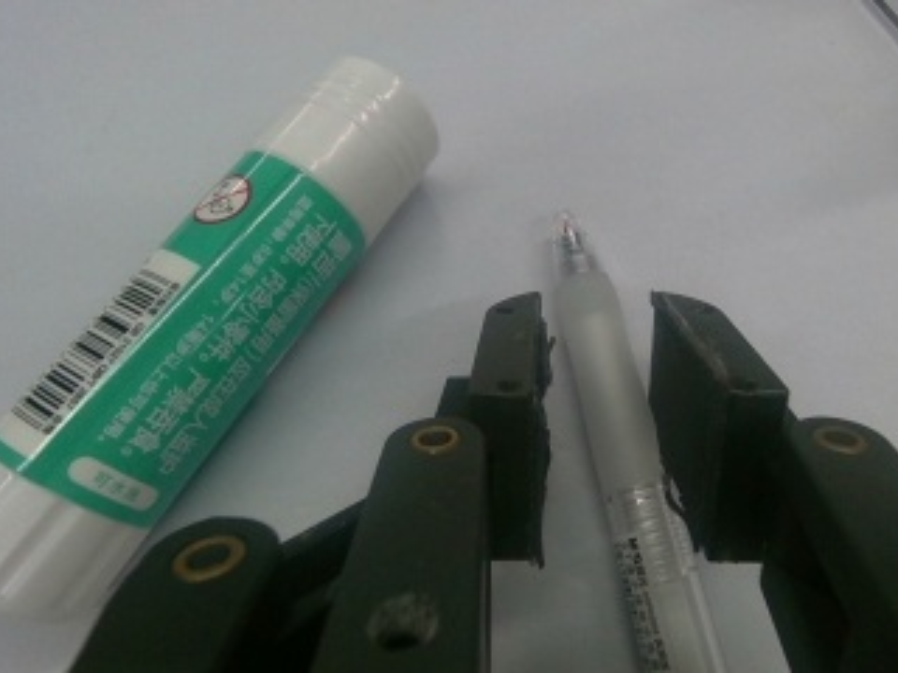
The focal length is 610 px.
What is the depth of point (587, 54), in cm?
14.7
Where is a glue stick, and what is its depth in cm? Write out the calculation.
Position in the image: (181, 343)
Edges: (121, 287), (248, 402)
Size in pixels = sqrt((248 - 121)^2 + (402 - 287)^2) = 171 px
Real size ≈ 2.5 cm
Distance from the camera = focal length * real size / size in pixels = 610 * 2.5 / 171 = 8.9 cm
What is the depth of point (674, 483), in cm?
8.7
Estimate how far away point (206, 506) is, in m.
0.101
